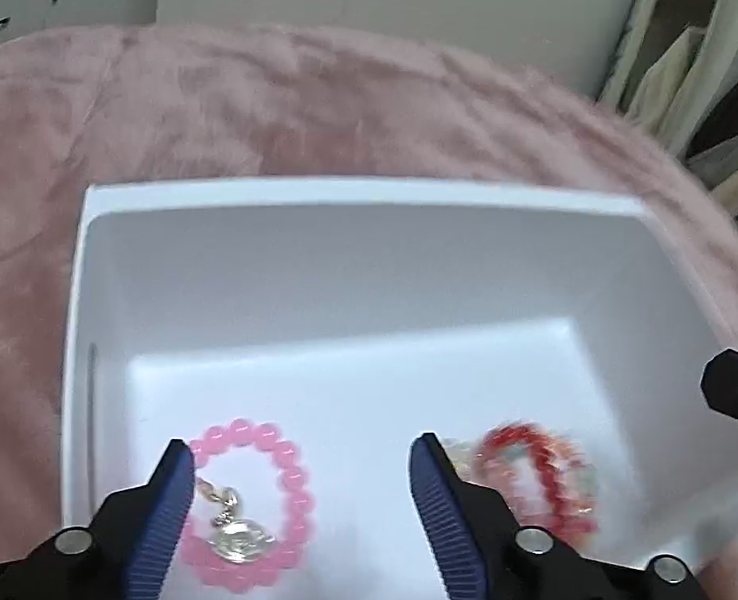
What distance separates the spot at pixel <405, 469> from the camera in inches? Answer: Maybe 9.0 in.
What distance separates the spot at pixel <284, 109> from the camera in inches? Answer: Maybe 14.2 in.
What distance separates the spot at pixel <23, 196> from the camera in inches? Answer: Maybe 9.7 in.
